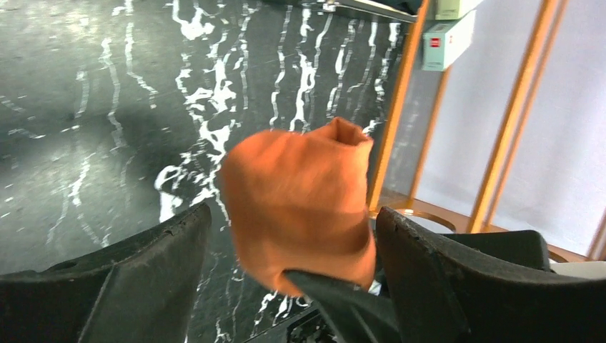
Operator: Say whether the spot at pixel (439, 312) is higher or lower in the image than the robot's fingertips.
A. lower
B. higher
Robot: A
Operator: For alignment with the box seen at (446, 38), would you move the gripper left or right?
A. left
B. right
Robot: B
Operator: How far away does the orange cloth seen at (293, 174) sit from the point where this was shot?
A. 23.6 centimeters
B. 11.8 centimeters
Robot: B
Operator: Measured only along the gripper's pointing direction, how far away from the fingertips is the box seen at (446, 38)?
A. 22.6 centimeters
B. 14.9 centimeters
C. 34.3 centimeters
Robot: C
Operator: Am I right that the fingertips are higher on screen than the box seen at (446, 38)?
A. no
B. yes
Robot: A
